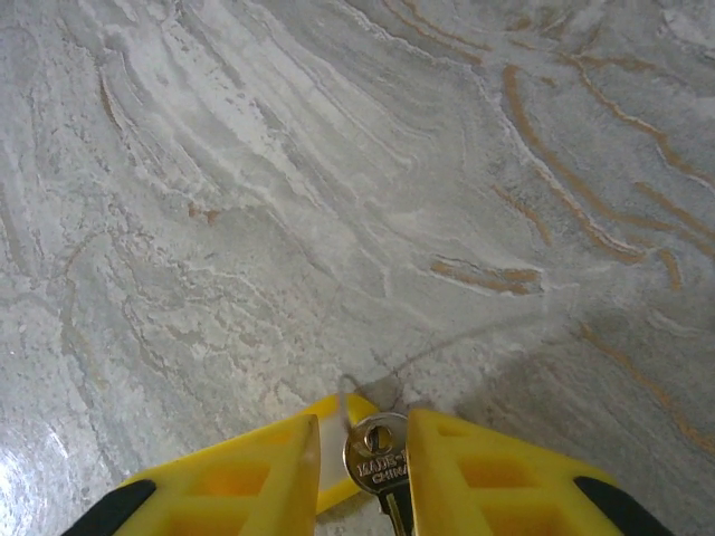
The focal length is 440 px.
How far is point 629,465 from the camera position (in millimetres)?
83

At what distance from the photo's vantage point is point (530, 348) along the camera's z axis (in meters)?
0.092

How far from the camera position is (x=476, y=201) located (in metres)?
0.100

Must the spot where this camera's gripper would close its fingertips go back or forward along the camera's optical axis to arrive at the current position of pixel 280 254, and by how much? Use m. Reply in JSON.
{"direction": "forward", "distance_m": 0.022}

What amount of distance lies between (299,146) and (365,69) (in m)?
0.027

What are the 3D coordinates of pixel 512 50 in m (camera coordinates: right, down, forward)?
(0.036, -0.052, 0.102)

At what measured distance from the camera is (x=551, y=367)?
90 mm

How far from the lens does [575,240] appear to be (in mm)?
92

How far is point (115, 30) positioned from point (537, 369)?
171 mm

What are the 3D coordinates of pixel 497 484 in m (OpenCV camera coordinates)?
(0.024, 0.037, 0.074)

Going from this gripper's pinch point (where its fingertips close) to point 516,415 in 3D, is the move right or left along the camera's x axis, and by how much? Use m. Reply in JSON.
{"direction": "right", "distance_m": 0.032}

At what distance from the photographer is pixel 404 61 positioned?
4.39 inches

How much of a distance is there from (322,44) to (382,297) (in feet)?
0.240

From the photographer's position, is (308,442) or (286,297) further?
(286,297)

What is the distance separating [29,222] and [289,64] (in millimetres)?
109

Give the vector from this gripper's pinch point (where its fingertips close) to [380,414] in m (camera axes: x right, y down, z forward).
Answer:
(0.004, -0.002, 0.006)

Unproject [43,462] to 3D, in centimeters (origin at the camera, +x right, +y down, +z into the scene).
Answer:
(-9.8, 6.0, 13.4)

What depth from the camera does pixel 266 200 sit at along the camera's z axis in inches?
4.71

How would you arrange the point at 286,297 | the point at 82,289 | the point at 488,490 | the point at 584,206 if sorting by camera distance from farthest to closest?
the point at 82,289
the point at 286,297
the point at 584,206
the point at 488,490

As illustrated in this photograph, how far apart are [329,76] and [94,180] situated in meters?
0.087

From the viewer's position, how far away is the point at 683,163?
87 millimetres

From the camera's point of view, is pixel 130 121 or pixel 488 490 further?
pixel 130 121

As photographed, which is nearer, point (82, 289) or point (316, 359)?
point (316, 359)

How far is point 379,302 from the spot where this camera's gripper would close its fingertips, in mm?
30

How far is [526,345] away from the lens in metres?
0.093

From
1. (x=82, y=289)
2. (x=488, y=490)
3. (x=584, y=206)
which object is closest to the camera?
(x=488, y=490)

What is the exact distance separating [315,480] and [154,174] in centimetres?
10.2
